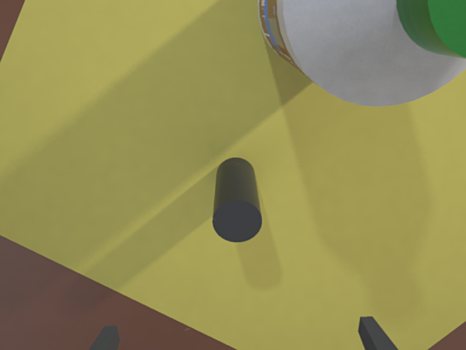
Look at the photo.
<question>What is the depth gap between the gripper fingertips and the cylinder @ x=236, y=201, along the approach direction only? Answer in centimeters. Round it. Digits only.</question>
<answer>8</answer>
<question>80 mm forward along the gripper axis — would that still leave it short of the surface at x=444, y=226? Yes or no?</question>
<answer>yes</answer>
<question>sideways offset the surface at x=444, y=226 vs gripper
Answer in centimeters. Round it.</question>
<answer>16 right</answer>
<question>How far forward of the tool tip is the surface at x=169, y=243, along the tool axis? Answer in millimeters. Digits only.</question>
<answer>142</answer>
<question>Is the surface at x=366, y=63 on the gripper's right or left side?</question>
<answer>right</answer>
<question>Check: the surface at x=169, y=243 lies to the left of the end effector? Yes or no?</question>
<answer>yes</answer>
